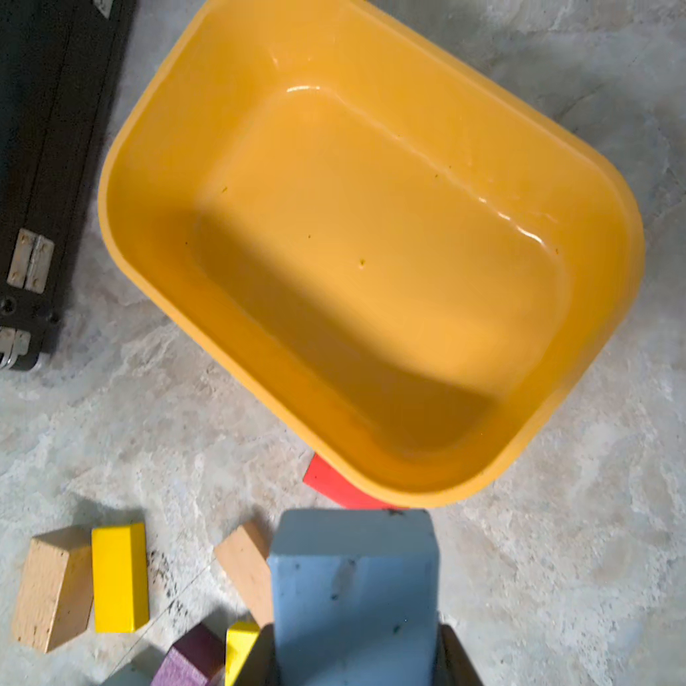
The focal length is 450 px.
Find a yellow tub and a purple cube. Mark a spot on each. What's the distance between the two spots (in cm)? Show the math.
Yellow tub: pixel (389, 244), depth ≈ 25.9 cm
Purple cube: pixel (190, 669), depth ≈ 24.7 cm
Offset across the image ≈ 24.8 cm
Depth offset = 25.9 - 24.7 = 1.2 cm
Distance = sqrt(offset across the image^2 + depth offset^2) = sqrt(24.8^2 + 1.2^2) = 24.8 cm
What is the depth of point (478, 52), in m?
0.259
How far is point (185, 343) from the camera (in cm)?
29.0
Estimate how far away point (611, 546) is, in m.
0.233
